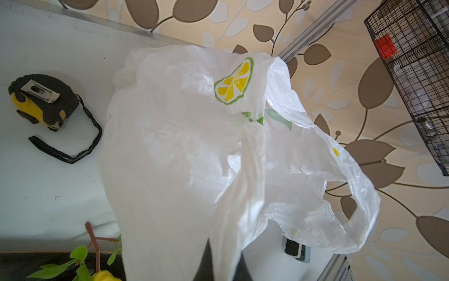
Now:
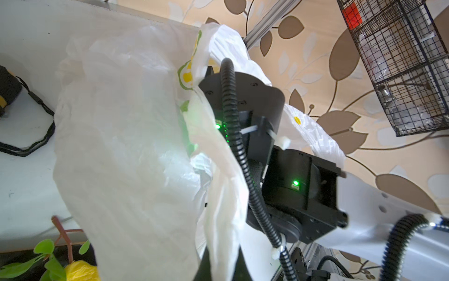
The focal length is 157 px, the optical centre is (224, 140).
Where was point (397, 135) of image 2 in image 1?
[444, 174]
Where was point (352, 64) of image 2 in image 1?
[385, 93]
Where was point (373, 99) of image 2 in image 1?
[411, 131]
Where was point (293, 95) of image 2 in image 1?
[317, 120]
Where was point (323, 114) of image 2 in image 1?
[350, 142]
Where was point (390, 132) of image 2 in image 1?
[434, 169]
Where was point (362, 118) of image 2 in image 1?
[397, 150]
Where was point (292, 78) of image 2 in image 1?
[317, 102]
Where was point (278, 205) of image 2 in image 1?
moved
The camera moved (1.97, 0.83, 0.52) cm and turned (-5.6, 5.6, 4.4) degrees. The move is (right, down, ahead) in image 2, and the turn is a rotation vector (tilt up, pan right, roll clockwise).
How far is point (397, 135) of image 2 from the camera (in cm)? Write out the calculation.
Match in image 1: (444, 174)
Lens distortion: small
With the camera's turn undone = (444, 174) rotated by (5.6, -5.6, -4.4) degrees = (403, 141)
Parallax in x = 403 - 397 = 6 px, too small to triangulate
Estimated depth ≈ 34.6 cm
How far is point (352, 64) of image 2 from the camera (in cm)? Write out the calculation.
Match in image 1: (385, 93)
Lens distortion: small, but non-square pixels can throw off triangulation
Estimated depth ≈ 48.5 cm
